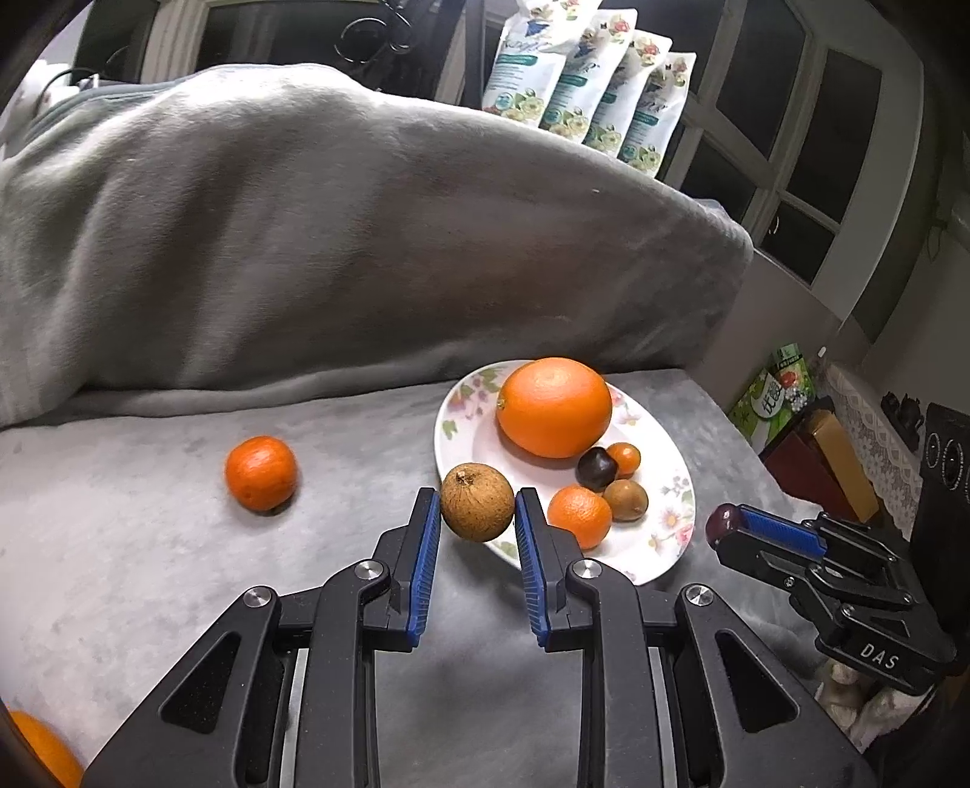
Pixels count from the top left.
Reading the picture like a line of English text, which of the tangerine at pixel (261,473) or the round brown fruit at pixel (478,502) would you reach first? -> the tangerine
Shove the tangerine at pixel (261,473) away from the round brown fruit at pixel (478,502): does it go right or left in this picture? -> left
